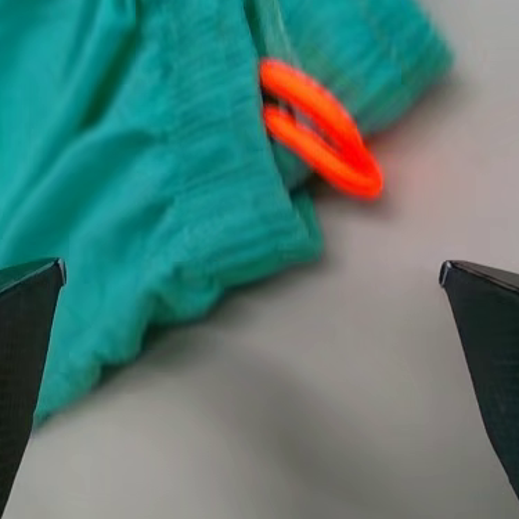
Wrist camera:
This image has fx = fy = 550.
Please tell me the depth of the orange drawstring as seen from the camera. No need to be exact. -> 4 inches.
